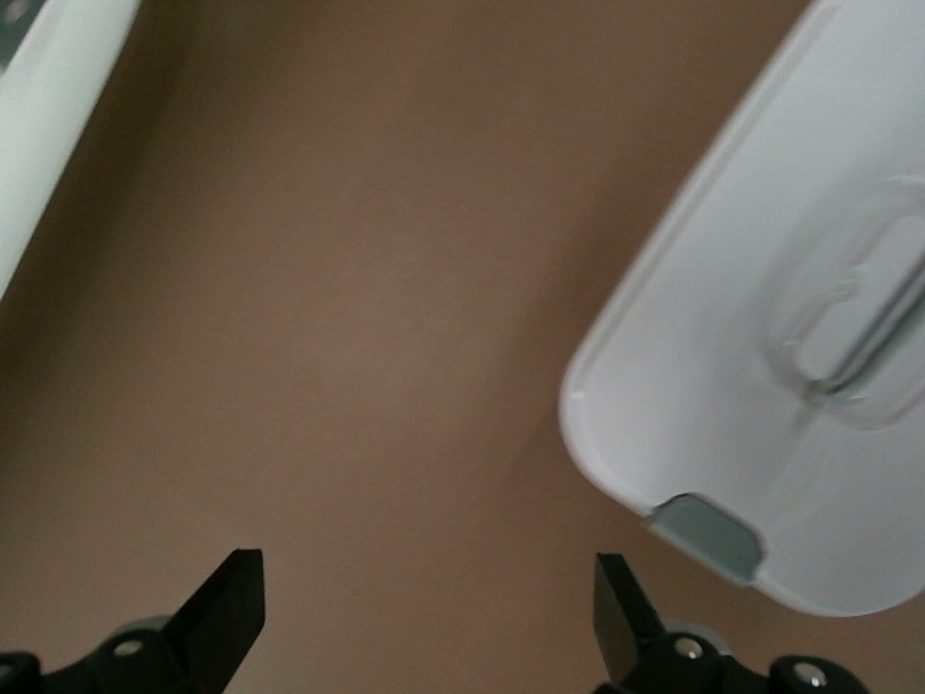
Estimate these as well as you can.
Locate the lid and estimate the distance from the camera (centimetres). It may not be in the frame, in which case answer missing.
(723, 349), 30.1 centimetres
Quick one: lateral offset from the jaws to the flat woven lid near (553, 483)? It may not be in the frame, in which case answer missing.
missing
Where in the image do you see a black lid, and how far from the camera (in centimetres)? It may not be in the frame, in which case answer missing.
missing
